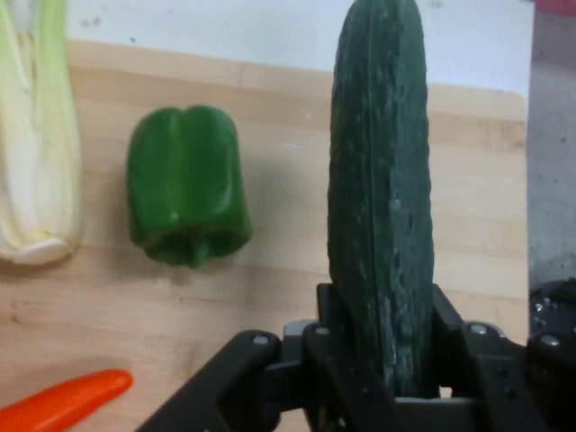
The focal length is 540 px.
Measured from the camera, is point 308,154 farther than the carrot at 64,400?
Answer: yes
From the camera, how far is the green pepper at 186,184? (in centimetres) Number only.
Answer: 28
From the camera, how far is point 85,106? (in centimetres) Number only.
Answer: 35
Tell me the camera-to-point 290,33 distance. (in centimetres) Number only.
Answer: 39
